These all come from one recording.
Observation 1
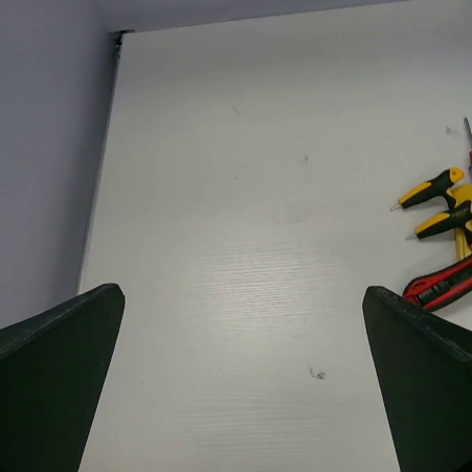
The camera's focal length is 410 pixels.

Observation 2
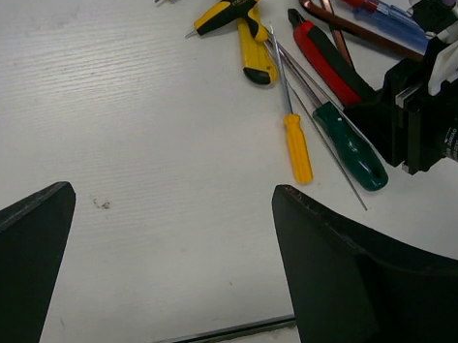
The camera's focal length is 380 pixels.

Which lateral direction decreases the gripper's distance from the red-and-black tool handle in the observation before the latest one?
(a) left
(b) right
b
